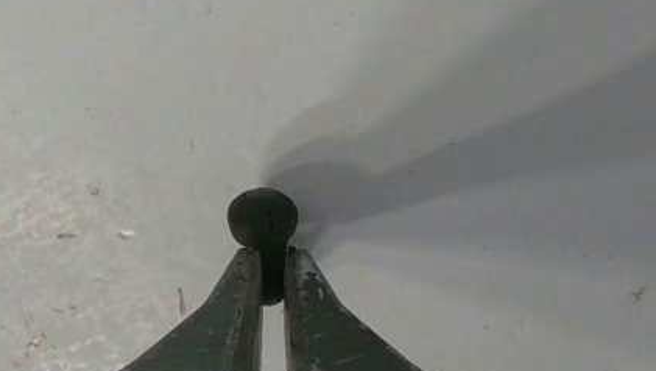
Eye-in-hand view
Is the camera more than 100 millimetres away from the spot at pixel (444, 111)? yes
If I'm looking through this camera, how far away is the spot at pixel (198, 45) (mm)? 154 millimetres
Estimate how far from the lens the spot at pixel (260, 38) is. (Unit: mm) 149 millimetres
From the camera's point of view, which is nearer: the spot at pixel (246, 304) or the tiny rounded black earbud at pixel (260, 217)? the spot at pixel (246, 304)
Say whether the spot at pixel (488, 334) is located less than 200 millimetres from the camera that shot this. yes
